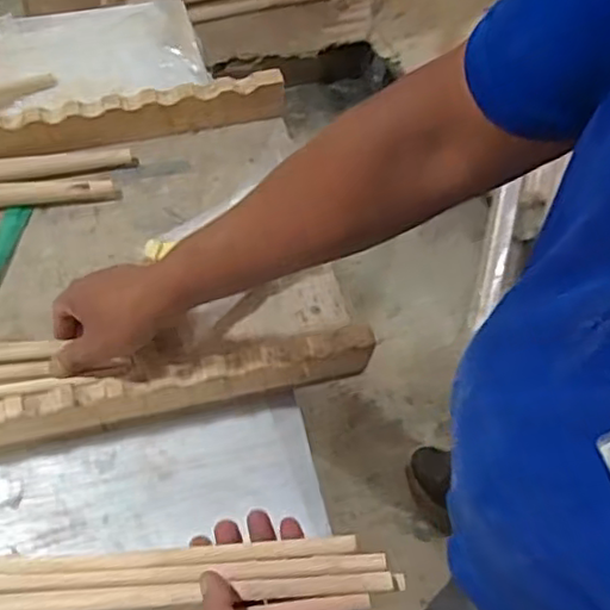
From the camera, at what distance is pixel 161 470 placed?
2.106 feet

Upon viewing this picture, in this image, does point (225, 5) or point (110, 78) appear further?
point (225, 5)

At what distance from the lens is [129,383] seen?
60.6cm

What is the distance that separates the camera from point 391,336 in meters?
1.624

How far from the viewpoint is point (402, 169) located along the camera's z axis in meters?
0.444

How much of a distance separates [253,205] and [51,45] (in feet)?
1.783

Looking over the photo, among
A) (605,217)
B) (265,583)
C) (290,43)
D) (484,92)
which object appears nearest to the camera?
(605,217)

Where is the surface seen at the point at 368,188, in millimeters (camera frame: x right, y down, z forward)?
(39, -73, 456)

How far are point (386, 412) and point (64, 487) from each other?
987 millimetres

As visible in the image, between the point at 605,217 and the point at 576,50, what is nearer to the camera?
the point at 605,217

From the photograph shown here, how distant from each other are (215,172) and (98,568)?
0.438 m

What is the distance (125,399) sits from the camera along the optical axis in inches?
24.00

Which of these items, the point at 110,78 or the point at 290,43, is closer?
the point at 110,78

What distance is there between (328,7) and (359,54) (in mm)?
190

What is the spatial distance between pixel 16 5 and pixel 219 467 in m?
1.833

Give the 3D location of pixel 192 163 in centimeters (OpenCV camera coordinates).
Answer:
(-12.7, -15.8, 79.1)

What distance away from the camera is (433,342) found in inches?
64.64

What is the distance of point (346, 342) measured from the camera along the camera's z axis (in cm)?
64.4

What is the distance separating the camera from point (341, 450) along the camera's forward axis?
147.1 centimetres

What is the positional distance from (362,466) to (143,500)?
0.885 metres

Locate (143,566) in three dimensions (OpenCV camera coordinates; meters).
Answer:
(-0.120, 0.193, 0.521)

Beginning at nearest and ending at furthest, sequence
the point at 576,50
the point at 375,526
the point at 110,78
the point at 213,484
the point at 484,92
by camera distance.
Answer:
the point at 576,50
the point at 484,92
the point at 213,484
the point at 110,78
the point at 375,526

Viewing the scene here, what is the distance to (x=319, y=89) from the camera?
6.432 feet
